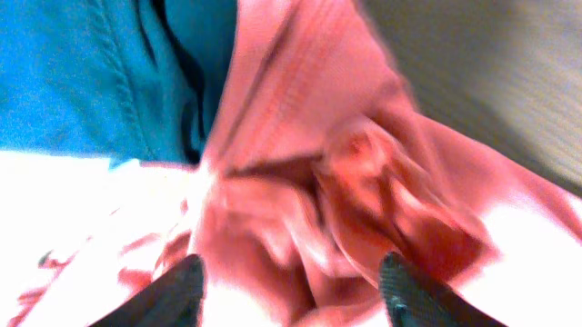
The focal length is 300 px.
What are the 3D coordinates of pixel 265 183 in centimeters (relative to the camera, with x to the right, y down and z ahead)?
(-1.0, 0.7, 10.6)

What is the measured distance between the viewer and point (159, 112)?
0.280ft

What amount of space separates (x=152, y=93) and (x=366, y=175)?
74 mm

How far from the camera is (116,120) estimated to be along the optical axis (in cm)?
8.6

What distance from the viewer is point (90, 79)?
0.262 feet

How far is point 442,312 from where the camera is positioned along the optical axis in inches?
2.37

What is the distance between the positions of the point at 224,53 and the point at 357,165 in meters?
0.06

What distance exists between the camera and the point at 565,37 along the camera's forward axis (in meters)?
0.11

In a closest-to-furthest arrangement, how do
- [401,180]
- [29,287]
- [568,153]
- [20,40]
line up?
1. [20,40]
2. [401,180]
3. [568,153]
4. [29,287]

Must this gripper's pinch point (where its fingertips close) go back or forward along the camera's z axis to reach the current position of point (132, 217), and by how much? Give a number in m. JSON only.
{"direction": "forward", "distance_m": 0.032}

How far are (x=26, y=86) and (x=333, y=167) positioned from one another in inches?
3.69

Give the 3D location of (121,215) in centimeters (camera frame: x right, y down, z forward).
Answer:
(-7.5, 2.3, 12.8)

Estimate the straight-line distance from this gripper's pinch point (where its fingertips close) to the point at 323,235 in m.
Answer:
0.02

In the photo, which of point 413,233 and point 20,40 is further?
point 413,233

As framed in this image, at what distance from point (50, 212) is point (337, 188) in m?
0.14

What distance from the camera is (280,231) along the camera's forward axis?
0.11m

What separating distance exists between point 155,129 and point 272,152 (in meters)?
0.04

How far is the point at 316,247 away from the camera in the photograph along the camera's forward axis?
4.29 inches

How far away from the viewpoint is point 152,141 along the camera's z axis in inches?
3.51

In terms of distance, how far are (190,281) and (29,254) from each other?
12.2 centimetres

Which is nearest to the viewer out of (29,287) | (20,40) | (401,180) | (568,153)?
(20,40)

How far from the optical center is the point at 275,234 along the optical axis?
111mm

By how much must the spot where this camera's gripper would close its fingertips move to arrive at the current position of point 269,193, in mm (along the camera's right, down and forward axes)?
(-8, -23, 11)

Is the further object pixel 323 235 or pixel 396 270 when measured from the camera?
pixel 323 235

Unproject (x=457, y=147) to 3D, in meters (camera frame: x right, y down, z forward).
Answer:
(0.068, -0.007, 0.121)

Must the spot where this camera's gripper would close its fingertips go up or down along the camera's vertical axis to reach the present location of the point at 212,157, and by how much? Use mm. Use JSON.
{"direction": "up", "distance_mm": 36}

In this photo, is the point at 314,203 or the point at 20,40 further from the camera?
the point at 314,203
